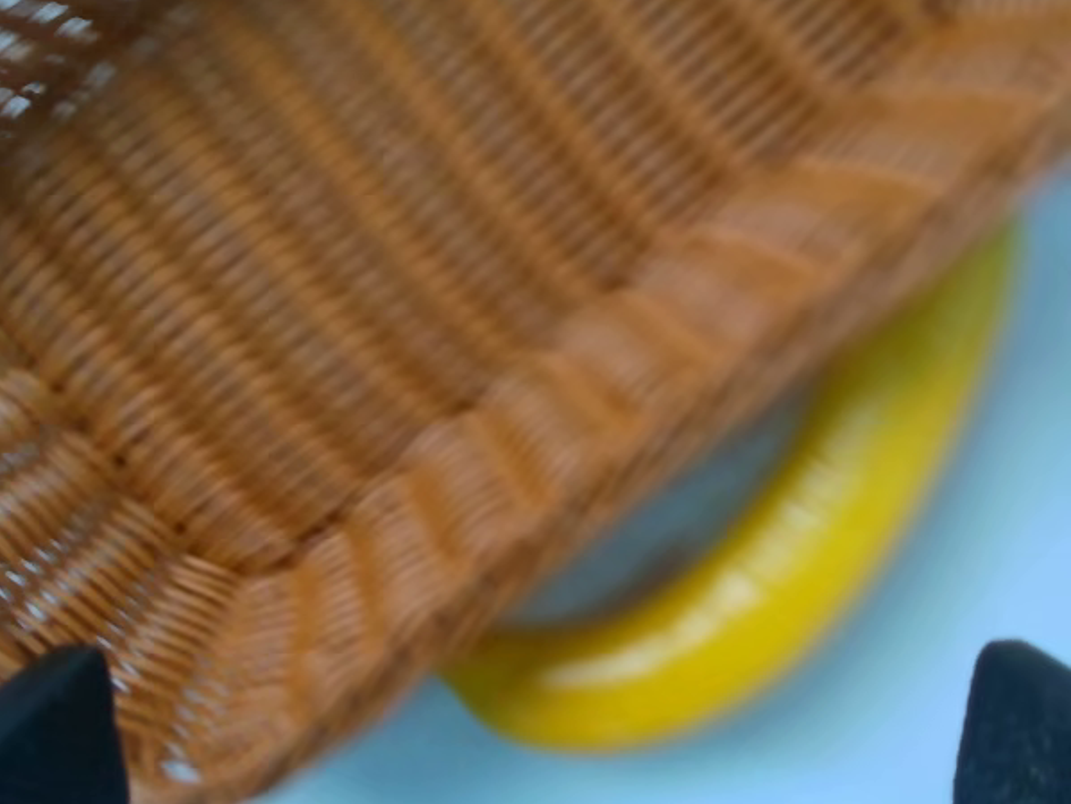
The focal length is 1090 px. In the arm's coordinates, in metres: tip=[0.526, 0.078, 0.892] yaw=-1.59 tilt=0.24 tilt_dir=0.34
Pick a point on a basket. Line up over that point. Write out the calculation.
Basket: pixel (516, 432)
Going straight down, the gripper lands at: (538, 489)
Offset right in the picture ≈ -0.006 m
Offset up in the picture ≈ 0.002 m
Picture right, in the arm's axes = (cos(yaw), sin(yaw)) = (cos(-1.59), sin(-1.59)) = (-0.019, -1.000)
Picture up, in the arm's axes = (-sin(yaw), cos(yaw)) = (1.000, -0.019)
Move = offset right × picture right + offset up × picture up = -0.006 × (-0.019, -1.000) + 0.002 × (1.000, -0.019) = (0.002, 0.006) m
Target = tip + move = (0.526, 0.078) + (0.002, 0.006) = (0.528, 0.084) m
Length of the move = √(0.002² + 0.006²) = 0.006 m
Lined up before moving (within 0.02 m)? 0.006 < 0.02, so yes
